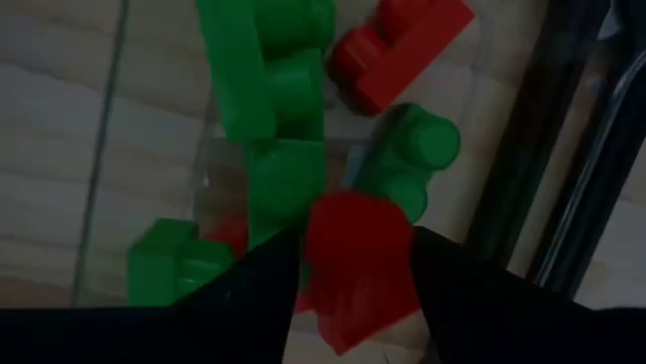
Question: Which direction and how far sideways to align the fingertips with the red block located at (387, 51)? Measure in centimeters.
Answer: right by 1.7 cm

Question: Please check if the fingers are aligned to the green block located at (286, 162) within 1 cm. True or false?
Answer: false

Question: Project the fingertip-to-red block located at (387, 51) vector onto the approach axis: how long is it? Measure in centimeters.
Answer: 7.0 cm

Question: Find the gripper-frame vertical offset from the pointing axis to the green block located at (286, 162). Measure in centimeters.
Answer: up by 2.0 cm

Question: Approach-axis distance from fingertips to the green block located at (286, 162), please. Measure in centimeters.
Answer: 2.3 cm

